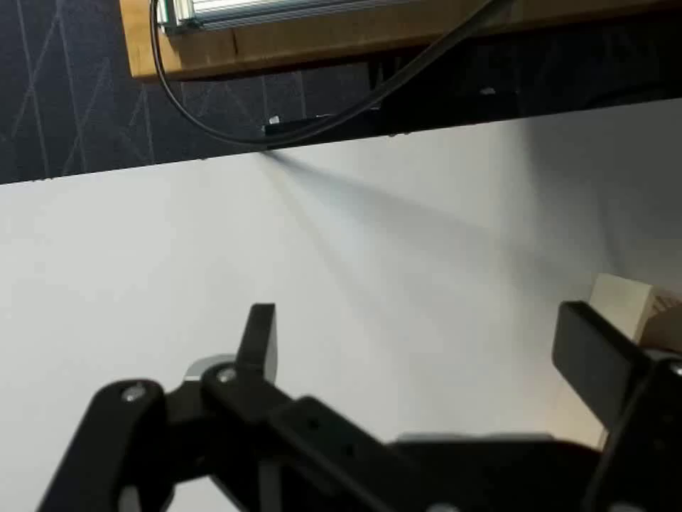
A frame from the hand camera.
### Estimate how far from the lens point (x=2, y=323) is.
0.375 m

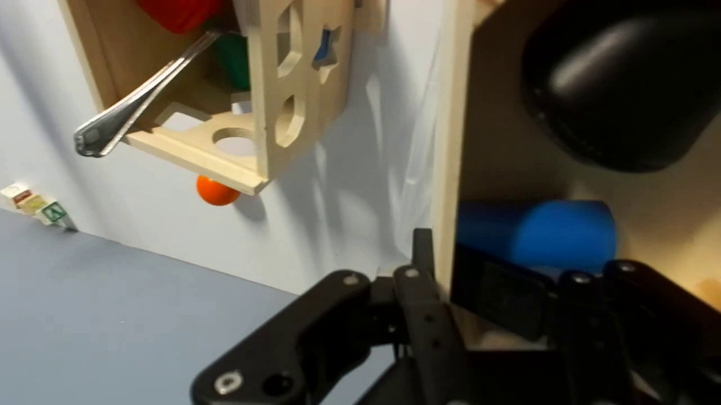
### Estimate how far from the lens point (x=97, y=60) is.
0.285 m

